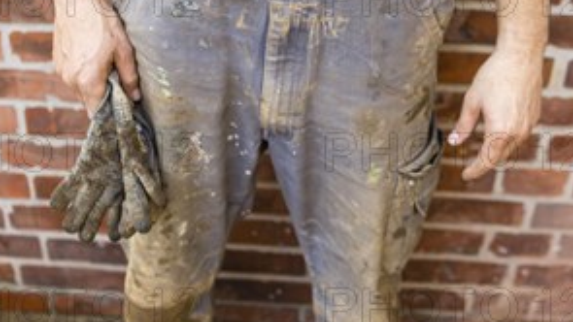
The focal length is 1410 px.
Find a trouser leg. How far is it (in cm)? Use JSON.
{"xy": [354, 171], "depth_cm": 207.3}
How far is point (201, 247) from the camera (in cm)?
219.7
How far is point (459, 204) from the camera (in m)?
2.555
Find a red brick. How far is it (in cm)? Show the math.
Pixel: (455, 272)
Edge pixels: (406, 270), (504, 274)
Span in the image = sqrt((504 - 406)^2 + (274 - 270)^2) = 98 px
Physical span: about 18.2 cm
Depth = focal length * physical span / span in the image = 1410 * 18.2 / 98 = 261.9 cm
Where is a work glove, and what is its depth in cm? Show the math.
Pixel: (113, 173)
Edge pixels: (92, 239), (115, 72)
Span in the image = sqrt((115 - 92)^2 + (239 - 72)^2) = 169 px
Physical span: about 24.7 cm
Depth = focal length * physical span / span in the image = 1410 * 24.7 / 169 = 206.1 cm
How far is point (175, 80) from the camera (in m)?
2.015
